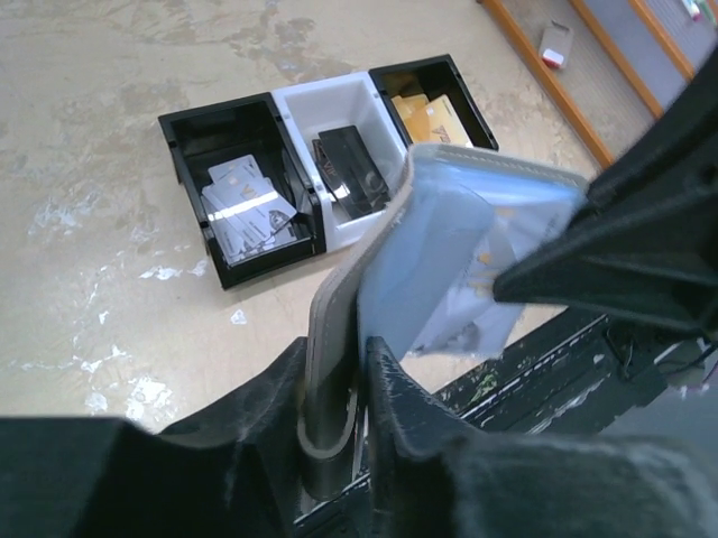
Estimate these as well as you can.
The z-distance from the camera to the surface at (193,322) is 0.462 m.
The z-distance from the camera to the surface at (562,183) is 0.158 m.
The z-distance from the camera to the surface at (686,342) is 0.620 m.
The z-distance from the camera to the surface at (309,38) is 0.598 m.
The z-distance from the camera to the surface at (590,404) is 0.559 m.
The z-distance from the camera to the surface at (422,202) is 0.142 m.
